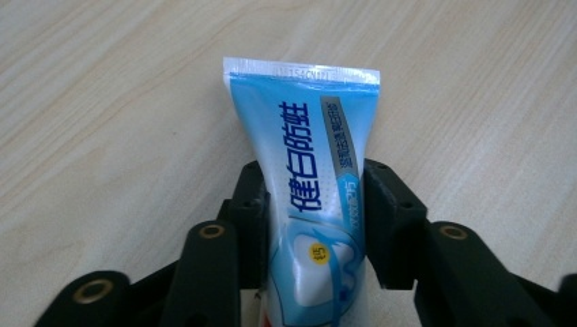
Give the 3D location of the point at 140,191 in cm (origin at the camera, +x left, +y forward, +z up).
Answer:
(5.7, 11.4, -1.1)

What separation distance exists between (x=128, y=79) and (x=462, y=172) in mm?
142

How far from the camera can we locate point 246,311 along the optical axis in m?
0.09

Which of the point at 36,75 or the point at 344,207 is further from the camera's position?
the point at 36,75

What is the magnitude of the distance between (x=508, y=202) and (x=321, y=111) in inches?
3.35

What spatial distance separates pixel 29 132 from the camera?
0.12m

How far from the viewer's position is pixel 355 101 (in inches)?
3.57

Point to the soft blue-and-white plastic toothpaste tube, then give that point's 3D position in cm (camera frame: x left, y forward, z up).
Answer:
(309, 198), at (-0.6, 7.9, -0.9)

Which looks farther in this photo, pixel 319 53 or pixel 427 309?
pixel 319 53

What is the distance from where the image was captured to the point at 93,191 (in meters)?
0.11

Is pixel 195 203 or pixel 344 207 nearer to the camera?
pixel 344 207

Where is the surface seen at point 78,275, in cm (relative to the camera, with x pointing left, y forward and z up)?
(7.6, 10.6, -4.1)

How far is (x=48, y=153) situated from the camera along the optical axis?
0.12m

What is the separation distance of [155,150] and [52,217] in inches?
1.78

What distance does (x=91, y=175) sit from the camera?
4.53 inches

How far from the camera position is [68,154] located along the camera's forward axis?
117 millimetres

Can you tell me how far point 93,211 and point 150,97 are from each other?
5.0 centimetres

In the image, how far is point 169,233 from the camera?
0.11 metres
